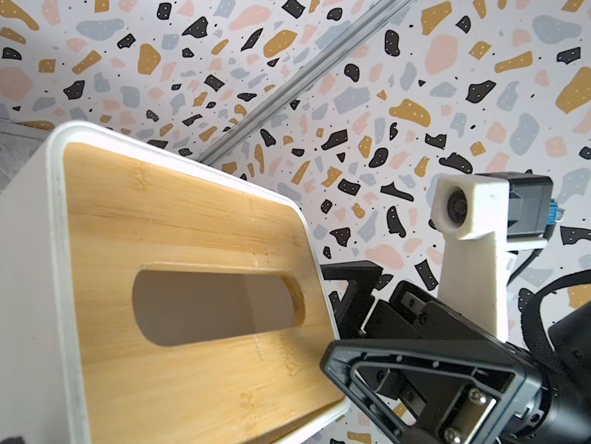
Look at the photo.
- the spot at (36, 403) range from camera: 90 mm
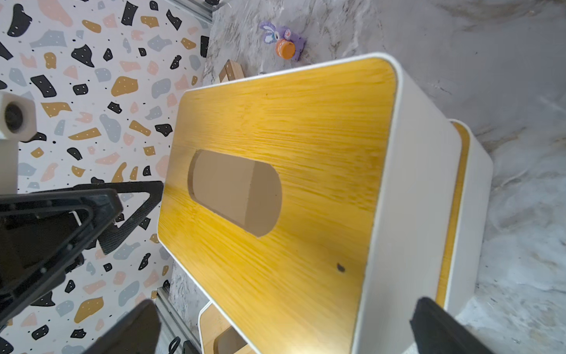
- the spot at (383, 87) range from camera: 91 mm
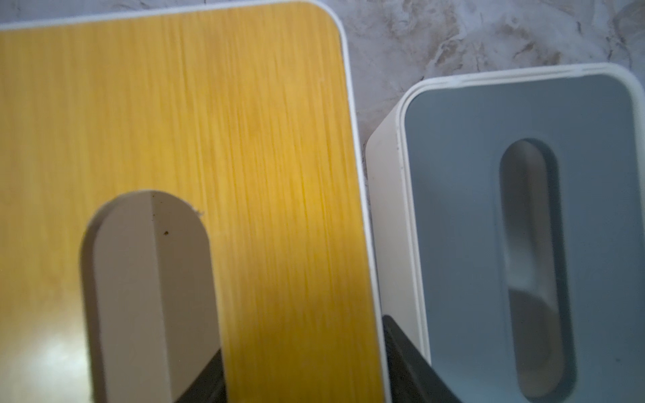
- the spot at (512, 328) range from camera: 103 mm
